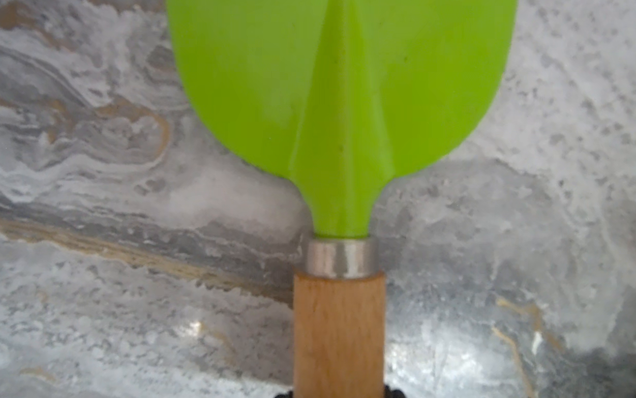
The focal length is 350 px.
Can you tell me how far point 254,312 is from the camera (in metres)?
0.097

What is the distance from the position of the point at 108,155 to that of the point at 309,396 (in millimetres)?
70

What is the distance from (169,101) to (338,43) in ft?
0.137

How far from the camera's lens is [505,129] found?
0.283 feet

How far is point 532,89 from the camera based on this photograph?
8.4 cm

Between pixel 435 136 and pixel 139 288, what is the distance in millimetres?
83

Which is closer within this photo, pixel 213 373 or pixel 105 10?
pixel 105 10

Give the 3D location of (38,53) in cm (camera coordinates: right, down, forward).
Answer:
(-6.2, -3.0, 8.2)

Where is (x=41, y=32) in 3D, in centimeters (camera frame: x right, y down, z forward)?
(-6.1, -3.4, 8.1)

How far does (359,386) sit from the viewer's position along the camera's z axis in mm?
71

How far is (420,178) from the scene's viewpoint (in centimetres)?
8.9

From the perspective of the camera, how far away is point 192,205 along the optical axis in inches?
3.55

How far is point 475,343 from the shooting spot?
0.329 feet

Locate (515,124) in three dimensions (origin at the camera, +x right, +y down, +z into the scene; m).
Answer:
(0.050, -0.017, 0.086)

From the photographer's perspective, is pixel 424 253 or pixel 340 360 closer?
pixel 340 360

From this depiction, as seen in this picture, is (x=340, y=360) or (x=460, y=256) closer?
(x=340, y=360)

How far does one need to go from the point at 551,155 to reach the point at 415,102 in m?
0.043

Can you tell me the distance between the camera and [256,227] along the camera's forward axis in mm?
91

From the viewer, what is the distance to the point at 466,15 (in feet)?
0.237

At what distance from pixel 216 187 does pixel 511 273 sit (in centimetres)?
8.4
